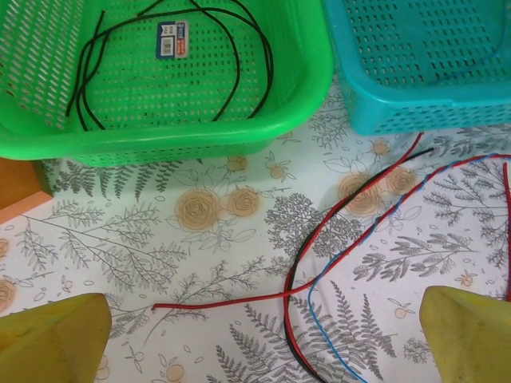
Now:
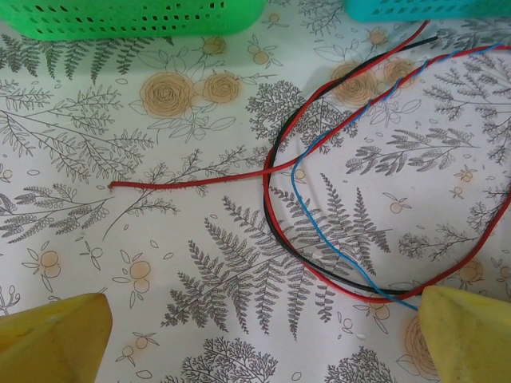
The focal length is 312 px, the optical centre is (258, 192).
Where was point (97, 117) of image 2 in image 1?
[139, 232]
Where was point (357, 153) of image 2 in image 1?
[363, 260]
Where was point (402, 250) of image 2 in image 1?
[407, 355]
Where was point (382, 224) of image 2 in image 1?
[388, 329]
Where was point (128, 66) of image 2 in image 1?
[165, 184]
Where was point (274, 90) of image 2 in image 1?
[288, 202]
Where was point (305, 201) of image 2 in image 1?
[317, 308]
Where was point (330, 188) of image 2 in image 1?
[340, 295]
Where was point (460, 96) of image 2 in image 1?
[458, 202]
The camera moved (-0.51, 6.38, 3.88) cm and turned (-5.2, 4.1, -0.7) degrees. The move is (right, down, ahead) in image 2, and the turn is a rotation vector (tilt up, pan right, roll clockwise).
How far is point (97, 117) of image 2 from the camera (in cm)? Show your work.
Same point in image 1: (139, 232)
Lens distortion: small
Corrected for the turn = (139, 232) rotated by (5.2, -4.1, 0.7) degrees = (113, 203)
Shift in y = 203 - 117 = 86 px
Pixels from centre = 203 - 192 = 11 px
Depth = (focal length * move down - pixels from centre * move ahead) / shift = (312 * 6.38 - 11 * 3.88) / 86 = (1990.56 - 42.68) / 86 = 1947.88 / 86 = 22.6 cm
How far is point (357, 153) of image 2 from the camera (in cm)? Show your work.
Same point in image 1: (363, 260)
Lens distortion: small
Corrected for the turn = (363, 260) rotated by (5.2, -4.1, 0.7) degrees = (337, 231)
Shift in y = 231 - 153 = 78 px
Pixels from centre = 231 - 192 = 39 px
Depth = (focal length * move down - pixels from centre * move ahead) / shift = (312 * 6.38 - 39 * 3.88) / 78 = (1990.56 - 151.32) / 78 = 1839.24 / 78 = 23.6 cm
